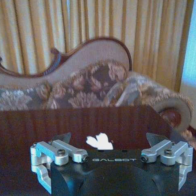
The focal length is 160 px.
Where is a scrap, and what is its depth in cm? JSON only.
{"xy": [99, 141], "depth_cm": 37.2}
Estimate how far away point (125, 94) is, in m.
1.083
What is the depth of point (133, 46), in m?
2.232
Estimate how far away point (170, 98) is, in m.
0.958
